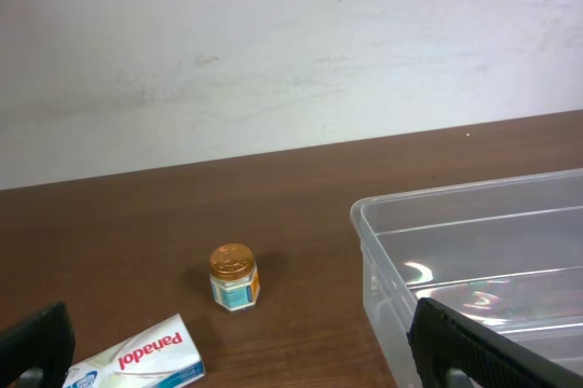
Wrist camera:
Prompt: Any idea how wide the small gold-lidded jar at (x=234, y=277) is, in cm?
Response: Probably around 4.4 cm.

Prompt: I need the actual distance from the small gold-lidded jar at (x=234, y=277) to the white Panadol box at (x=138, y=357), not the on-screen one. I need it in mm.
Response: Around 97 mm.

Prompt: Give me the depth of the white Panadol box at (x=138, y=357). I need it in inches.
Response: Its depth is about 10.2 in.

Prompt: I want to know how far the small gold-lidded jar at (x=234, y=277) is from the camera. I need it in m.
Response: Looks like 0.305 m.

